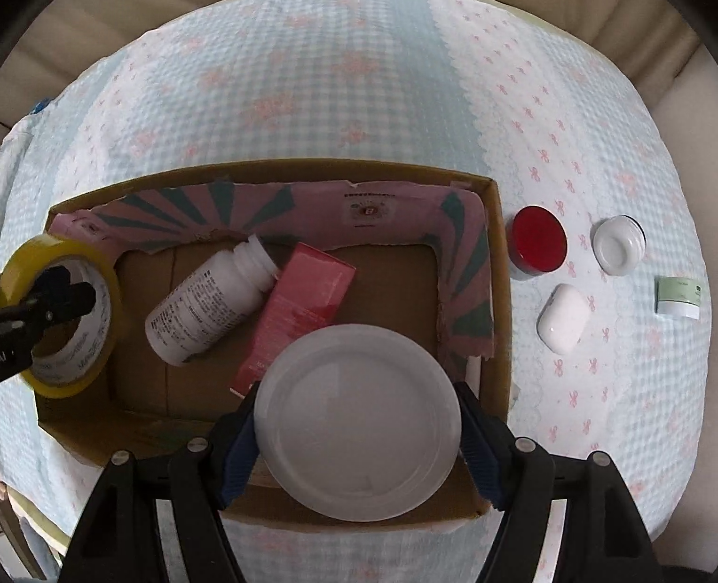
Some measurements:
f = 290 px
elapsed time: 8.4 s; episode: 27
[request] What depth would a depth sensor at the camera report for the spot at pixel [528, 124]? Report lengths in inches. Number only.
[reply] 9.1
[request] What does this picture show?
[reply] A gripper holds a round white object over an open cardboard box containing a bottle and a small carton, with several small items lying beside it on a patterned cloth.
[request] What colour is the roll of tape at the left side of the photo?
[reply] The roll of tape is yellow.
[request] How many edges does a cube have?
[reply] A cube has twelve edges.
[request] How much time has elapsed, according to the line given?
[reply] 8.4 seconds
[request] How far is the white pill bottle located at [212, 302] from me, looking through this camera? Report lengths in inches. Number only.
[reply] 6.4
